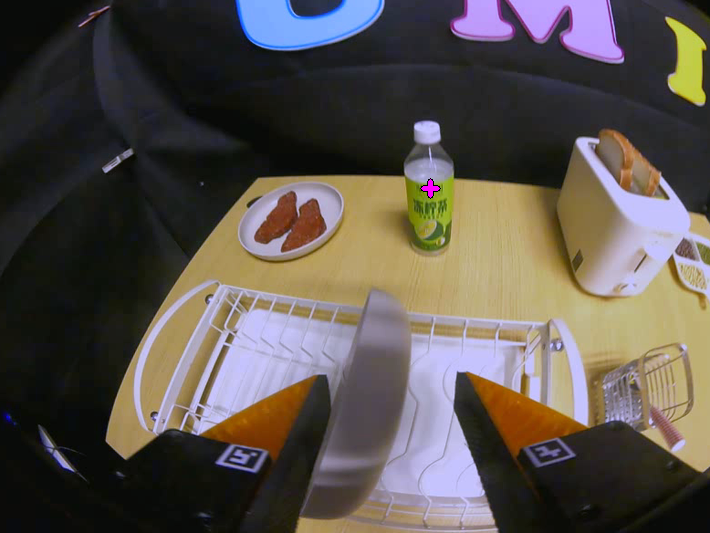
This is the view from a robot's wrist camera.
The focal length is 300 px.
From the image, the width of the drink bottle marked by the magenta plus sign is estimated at 55 mm.
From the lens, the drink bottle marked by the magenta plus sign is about 327 mm away.
